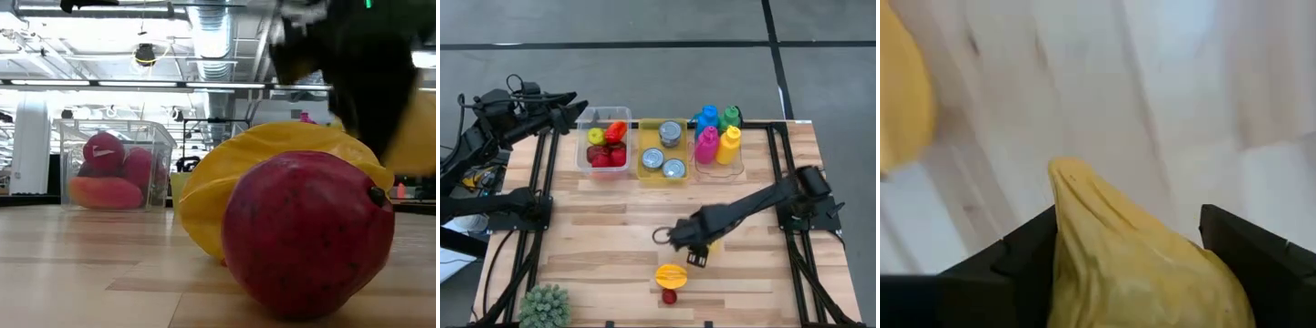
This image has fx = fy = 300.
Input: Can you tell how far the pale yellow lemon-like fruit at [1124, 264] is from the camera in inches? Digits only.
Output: 3.0
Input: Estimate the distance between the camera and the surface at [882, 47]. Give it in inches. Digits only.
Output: 4.8
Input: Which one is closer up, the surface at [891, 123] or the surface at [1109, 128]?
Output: surface at [891, 123]
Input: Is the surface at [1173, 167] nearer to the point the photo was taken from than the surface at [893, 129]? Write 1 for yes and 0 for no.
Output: 0
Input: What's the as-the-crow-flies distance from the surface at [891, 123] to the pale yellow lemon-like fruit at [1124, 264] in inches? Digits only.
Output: 4.6
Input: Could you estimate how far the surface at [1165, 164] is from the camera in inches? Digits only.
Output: 6.4
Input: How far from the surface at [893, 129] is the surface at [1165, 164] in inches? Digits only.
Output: 5.2
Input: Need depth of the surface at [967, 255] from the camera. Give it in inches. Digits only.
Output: 7.3
